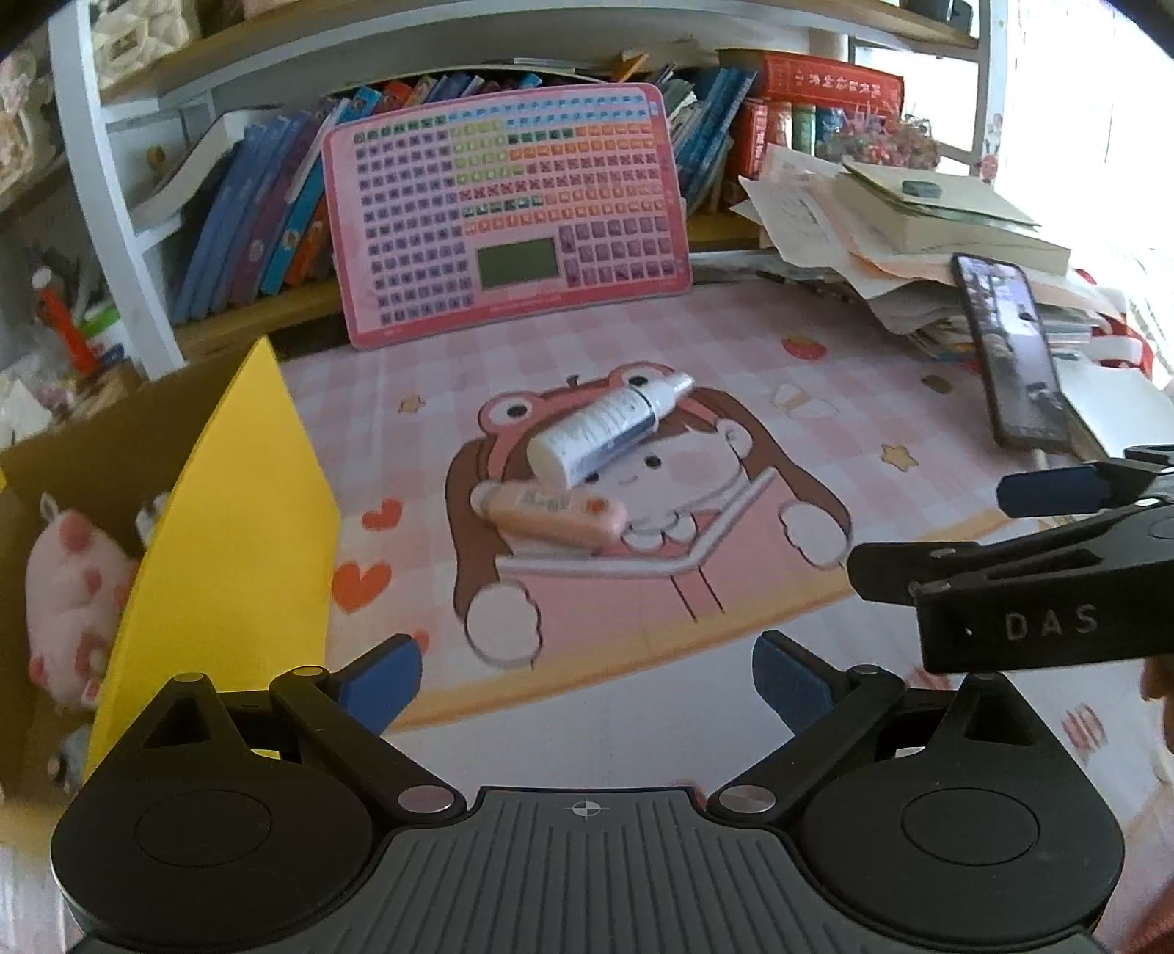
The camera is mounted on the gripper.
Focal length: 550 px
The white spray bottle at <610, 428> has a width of 3.3 centimeters.
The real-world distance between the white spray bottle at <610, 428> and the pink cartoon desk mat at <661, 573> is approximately 8.4 centimeters.
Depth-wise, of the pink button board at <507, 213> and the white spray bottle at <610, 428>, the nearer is the white spray bottle.
